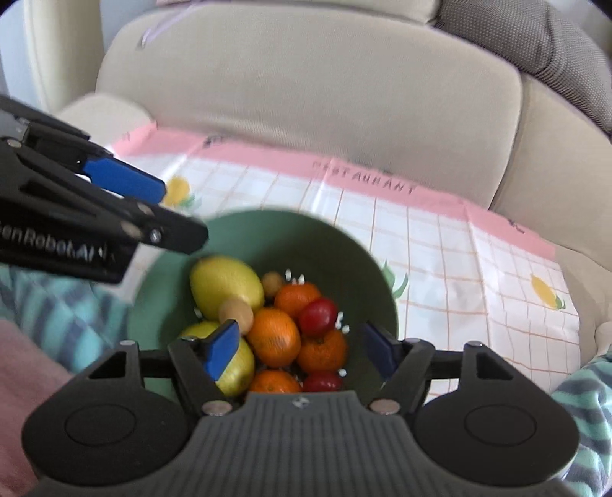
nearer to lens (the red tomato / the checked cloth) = red tomato
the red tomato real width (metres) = 0.034
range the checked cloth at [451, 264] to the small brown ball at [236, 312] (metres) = 0.268
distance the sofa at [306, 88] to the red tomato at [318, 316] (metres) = 0.406
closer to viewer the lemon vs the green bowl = lemon
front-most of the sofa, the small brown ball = small brown ball
